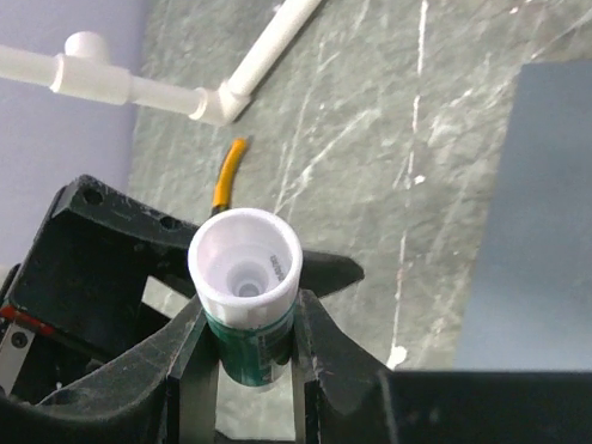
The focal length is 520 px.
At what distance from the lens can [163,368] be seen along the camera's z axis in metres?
0.09

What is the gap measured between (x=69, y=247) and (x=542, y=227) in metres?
0.26

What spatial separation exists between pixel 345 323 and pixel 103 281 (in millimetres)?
245

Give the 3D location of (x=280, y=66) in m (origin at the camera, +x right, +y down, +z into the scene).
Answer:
(-0.016, -0.152, 0.511)

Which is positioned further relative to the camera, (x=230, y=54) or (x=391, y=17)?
(x=230, y=54)

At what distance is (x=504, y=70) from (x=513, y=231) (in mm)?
104

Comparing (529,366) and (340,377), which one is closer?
(340,377)

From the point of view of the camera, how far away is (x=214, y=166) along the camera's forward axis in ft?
1.92

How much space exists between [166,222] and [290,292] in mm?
126

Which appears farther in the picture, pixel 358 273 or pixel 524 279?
pixel 524 279

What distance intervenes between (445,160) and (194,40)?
41.4 cm

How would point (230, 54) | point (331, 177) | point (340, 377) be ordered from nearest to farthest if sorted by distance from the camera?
point (340, 377)
point (331, 177)
point (230, 54)

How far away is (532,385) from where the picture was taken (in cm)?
3.4

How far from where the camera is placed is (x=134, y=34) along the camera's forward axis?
783mm

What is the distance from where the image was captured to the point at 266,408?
1.564ft

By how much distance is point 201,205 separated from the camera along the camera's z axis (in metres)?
0.60

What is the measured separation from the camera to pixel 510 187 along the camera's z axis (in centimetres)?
32.4

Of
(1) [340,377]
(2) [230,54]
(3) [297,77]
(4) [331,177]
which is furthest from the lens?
(2) [230,54]

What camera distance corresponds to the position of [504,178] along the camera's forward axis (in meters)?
0.33

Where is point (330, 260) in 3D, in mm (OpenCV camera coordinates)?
(14, 15, 209)

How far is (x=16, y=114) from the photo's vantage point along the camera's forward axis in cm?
67.9

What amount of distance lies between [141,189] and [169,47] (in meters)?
0.20

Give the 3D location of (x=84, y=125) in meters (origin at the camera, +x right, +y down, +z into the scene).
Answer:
(-0.305, -0.139, 0.737)
